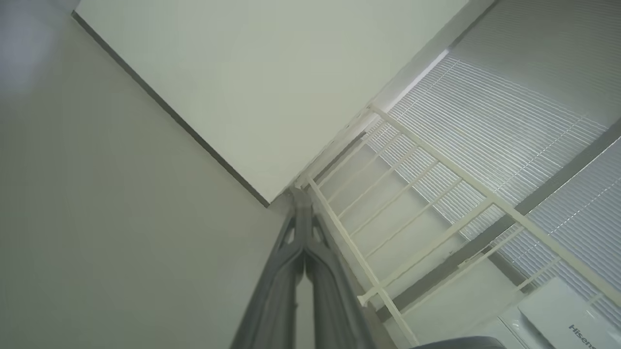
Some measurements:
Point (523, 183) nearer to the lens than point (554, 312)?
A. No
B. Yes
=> A
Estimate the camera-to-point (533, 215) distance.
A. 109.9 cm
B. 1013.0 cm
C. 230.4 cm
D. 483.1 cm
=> A
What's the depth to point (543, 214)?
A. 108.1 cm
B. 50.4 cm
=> A
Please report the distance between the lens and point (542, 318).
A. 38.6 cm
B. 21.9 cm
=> A
